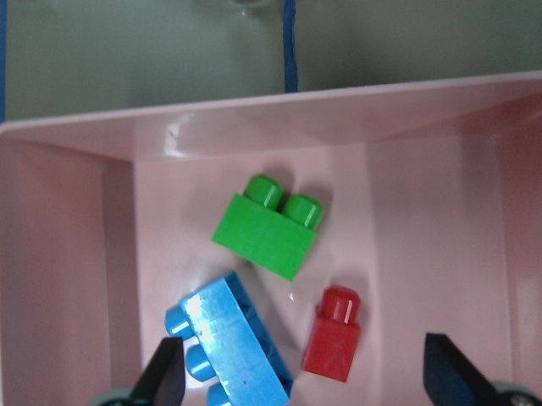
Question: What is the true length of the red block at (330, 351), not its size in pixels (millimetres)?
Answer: 59 mm

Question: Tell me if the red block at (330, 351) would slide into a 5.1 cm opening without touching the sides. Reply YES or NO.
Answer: YES

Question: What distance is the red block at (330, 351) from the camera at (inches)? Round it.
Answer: 10 in

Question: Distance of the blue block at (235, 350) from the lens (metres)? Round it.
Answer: 0.27 m

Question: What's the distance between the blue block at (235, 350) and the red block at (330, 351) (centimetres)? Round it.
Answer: 6 cm

